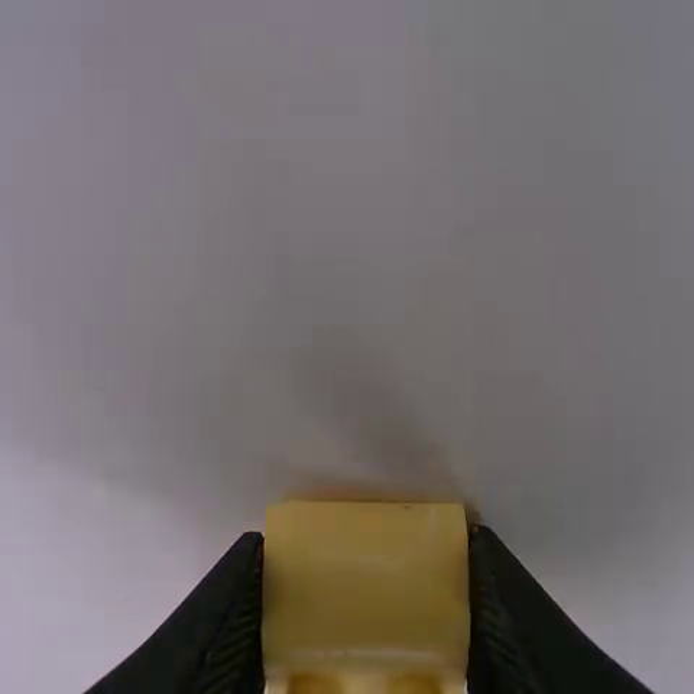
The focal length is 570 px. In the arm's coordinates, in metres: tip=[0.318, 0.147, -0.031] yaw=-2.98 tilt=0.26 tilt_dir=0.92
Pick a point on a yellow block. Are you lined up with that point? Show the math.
Yellow block: at (366, 613)
Where the gripper would land: (364, 561)
Offset right in the image ≈ 0.003 m
Offset up in the image ≈ 0.007 m (as if seen from straight overhead; perspective puts the point's pixel below the landing spot)
Image right, in the arm's axes = (cos(yaw), sin(yaw)) = (cos(-2.98), sin(-2.98)) = (-0.987, -0.161)
Image up, in the arm's axes = (-sin(yaw), cos(yaw)) = (0.161, -0.987)
Move = offset right * image right + offset up * image up = 0.003 * (-0.987, -0.161) + 0.007 * (0.161, -0.987) = (-0.002, -0.007) m
New position = tip + move = (0.318, 0.147) + (-0.002, -0.007) = (0.316, 0.140) m
Distance to move = sqrt((-0.002)^2 + (-0.007)^2) = 0.007 m
Lined up (within 0.02 m)? 0.007 < 0.02, so yes
